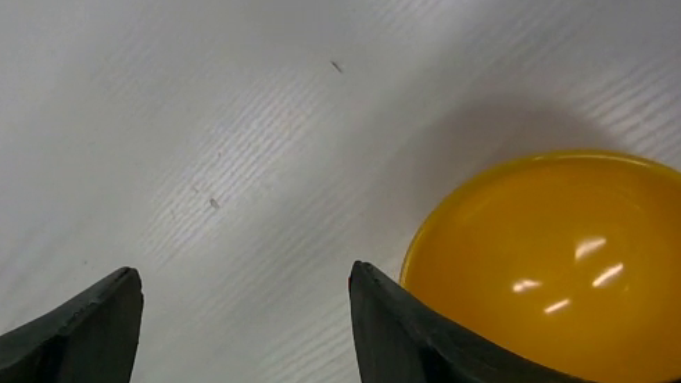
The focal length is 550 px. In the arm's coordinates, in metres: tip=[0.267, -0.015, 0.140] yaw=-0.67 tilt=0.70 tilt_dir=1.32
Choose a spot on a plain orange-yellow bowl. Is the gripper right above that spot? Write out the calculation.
Plain orange-yellow bowl: pixel (565, 256)
Where the gripper would land: (336, 186)
Offset right in the image ≈ 0.097 m
Offset up in the image ≈ -0.020 m
Image right, in the arm's axes = (cos(yaw), sin(yaw)) = (cos(-0.67), sin(-0.67)) = (0.784, -0.621)
Image up, in the arm's axes = (-sin(yaw), cos(yaw)) = (0.621, 0.784)
Move = offset right · image right + offset up · image up = 0.097 · (0.784, -0.621) + (-0.020) · (0.621, 0.784) = (0.064, -0.076) m
Target = tip + move = (0.267, -0.015) + (0.064, -0.076) = (0.331, -0.091) m
Length of the move = √(0.064² + (-0.076)²) = 0.099 m
Lined up (within 0.02 m)? 0.099 ≥ 0.02, so no
